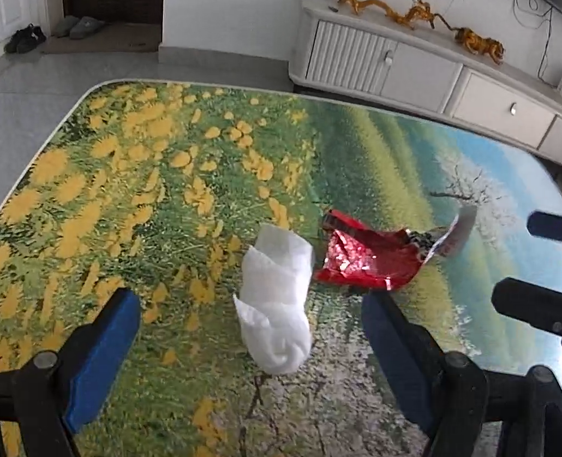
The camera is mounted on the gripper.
[INFO] the desk @ column 125, row 171 range from camera: 9in
[INFO] Euclidean distance the spot at pixel column 164, row 372 to the desk @ column 125, row 171: 6in
[INFO] deeper of the crumpled white tissue @ column 276, row 304 and the spot at pixel column 98, row 329: the crumpled white tissue @ column 276, row 304
